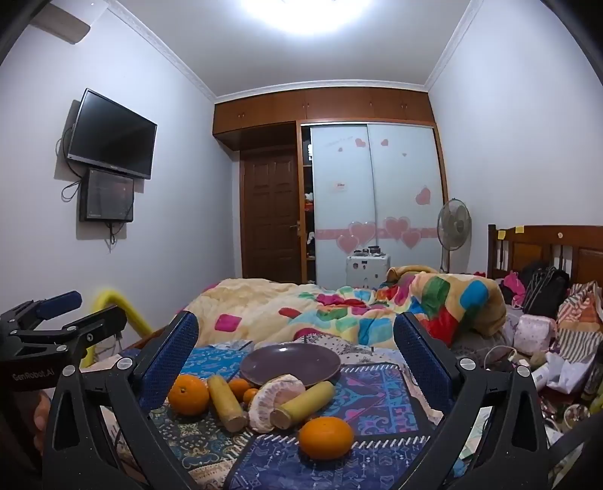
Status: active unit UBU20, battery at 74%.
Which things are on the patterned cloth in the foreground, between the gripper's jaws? There is a dark round plate, several orange fruits, two pale brown cylinders and a round whitish item with reddish-brown areas.
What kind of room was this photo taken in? A bedroom
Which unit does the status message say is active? The active unit is UBU20.
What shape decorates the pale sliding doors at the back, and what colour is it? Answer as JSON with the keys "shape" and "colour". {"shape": "heart", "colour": "pink"}
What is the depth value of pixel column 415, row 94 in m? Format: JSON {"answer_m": 1.98}
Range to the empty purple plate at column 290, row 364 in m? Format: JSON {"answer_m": 0.45}
